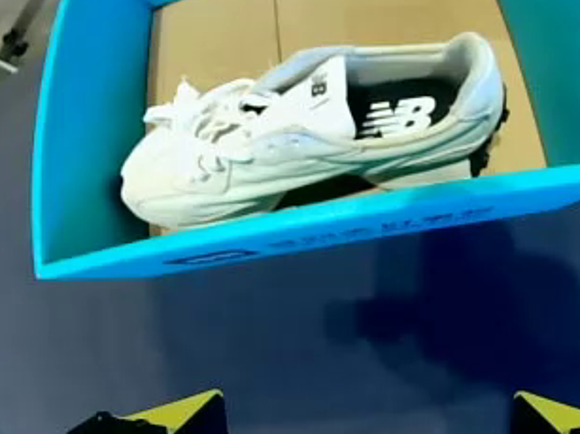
1. Report the depth value at the spot at pixel [371, 170].
23.4 centimeters
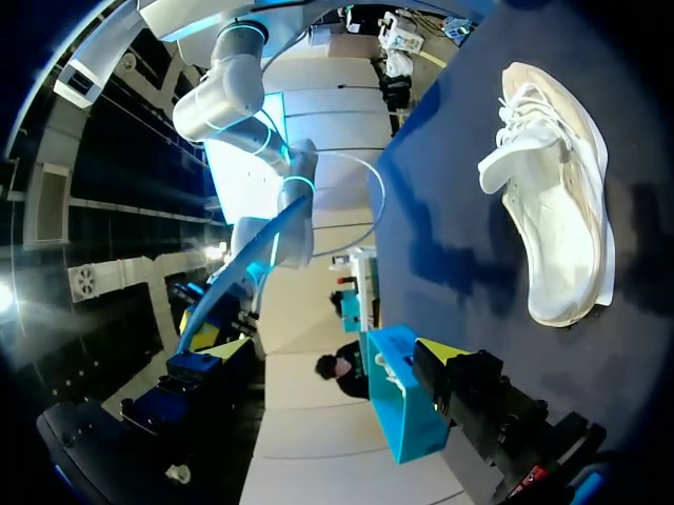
2. Report the depth value at the spot at pixel [488, 209].
30.4 centimeters
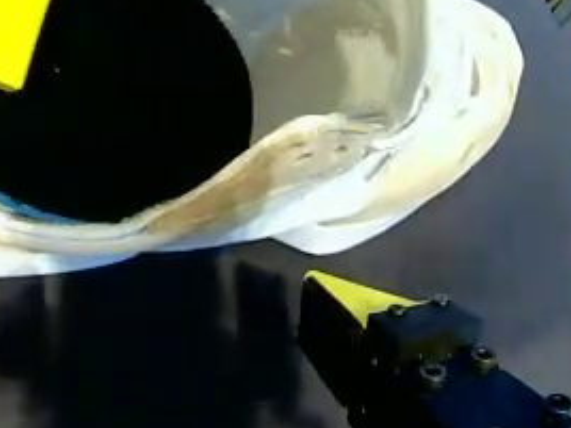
3. Report the depth value at the spot at pixel [150, 309].
18.6 centimeters
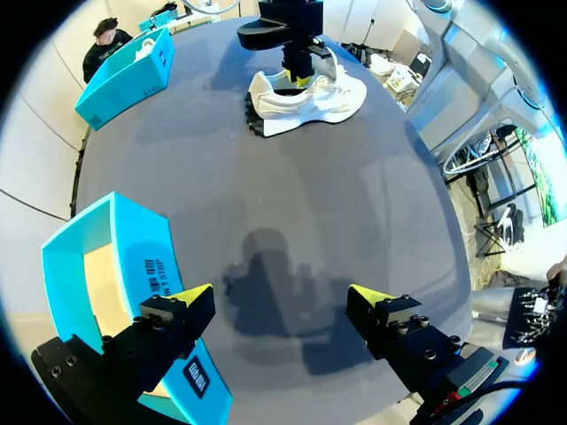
4. Report the depth value at the spot at pixel [393, 322].
6.2 centimeters
